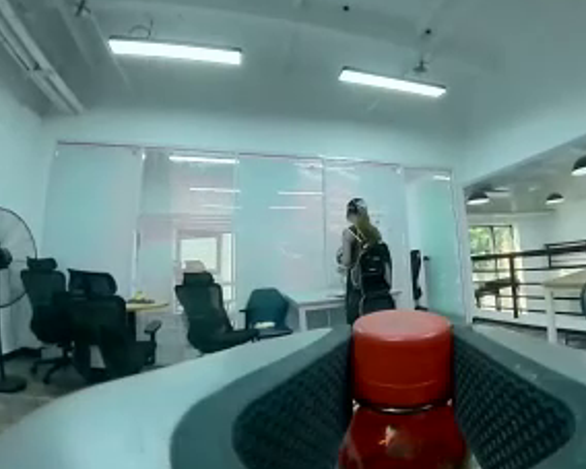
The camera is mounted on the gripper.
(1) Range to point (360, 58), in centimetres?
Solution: 351
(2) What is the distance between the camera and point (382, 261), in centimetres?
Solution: 246
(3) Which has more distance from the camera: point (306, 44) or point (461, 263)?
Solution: point (461, 263)
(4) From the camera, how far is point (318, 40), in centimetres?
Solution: 325
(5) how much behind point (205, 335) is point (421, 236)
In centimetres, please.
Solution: 162
